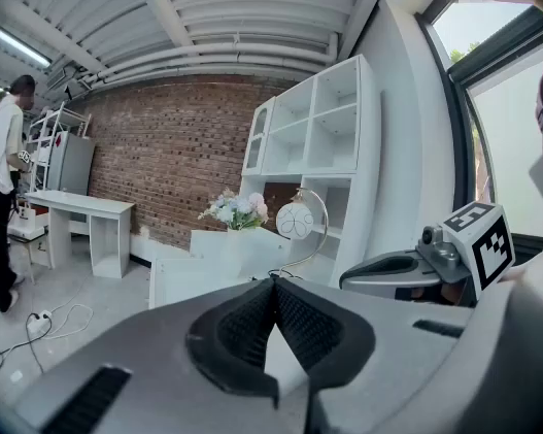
The camera is separated from point (x=334, y=162) by 88 centimeters.
Of point (x=147, y=235) and point (x=325, y=164), the camera is closer to point (x=325, y=164).
Measured from the camera, the closer of point (x=306, y=184) and point (x=335, y=172) is point (x=335, y=172).
The picture puts point (x=255, y=213) at a depth of 60 centimeters.
The estimated depth of point (x=228, y=256) from the camera is 59 centimeters.
